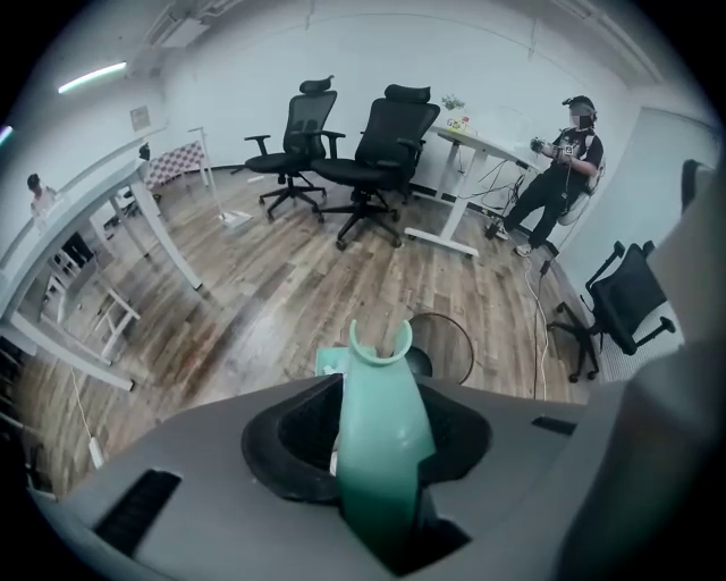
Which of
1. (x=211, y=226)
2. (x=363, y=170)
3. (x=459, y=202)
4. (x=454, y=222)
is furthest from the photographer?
(x=211, y=226)

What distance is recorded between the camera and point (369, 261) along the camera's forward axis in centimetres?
104.7

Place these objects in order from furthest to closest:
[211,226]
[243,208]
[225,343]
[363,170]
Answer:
[243,208] > [211,226] > [363,170] > [225,343]

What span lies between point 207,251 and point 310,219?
84.6 cm

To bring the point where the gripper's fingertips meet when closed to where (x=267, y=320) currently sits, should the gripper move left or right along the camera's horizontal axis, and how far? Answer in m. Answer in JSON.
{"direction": "left", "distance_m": 0.465}

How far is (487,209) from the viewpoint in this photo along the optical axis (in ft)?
6.108

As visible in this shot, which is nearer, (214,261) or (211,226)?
(214,261)

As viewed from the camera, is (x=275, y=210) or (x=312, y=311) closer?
(x=312, y=311)

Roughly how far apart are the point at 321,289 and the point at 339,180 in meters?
0.601

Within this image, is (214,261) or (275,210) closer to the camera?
(214,261)

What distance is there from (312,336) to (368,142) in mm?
1362

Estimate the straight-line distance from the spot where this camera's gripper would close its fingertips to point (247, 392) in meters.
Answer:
0.723

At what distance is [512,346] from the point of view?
2.502ft

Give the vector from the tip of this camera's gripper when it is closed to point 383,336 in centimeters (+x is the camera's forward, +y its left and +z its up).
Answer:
(64.2, -8.2, -15.1)

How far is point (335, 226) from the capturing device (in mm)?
1266

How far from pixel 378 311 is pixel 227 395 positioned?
2.502 ft

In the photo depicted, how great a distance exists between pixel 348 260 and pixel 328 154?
2098mm

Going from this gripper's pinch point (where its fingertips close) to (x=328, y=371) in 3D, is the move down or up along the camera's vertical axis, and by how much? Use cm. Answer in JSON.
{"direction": "down", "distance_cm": 25.9}

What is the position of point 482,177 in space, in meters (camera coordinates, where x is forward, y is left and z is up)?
(1.593, -1.427, 1.369)

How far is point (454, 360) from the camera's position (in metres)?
0.704

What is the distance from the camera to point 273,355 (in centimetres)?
64.8

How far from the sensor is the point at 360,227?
128.2 cm

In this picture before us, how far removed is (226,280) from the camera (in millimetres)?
855

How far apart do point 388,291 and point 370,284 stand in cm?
10.6

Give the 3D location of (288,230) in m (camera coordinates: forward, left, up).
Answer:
(1.187, 0.565, 0.453)

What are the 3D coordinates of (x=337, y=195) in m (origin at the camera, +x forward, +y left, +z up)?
(1.671, 0.282, 1.015)

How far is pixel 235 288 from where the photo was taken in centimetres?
82.9
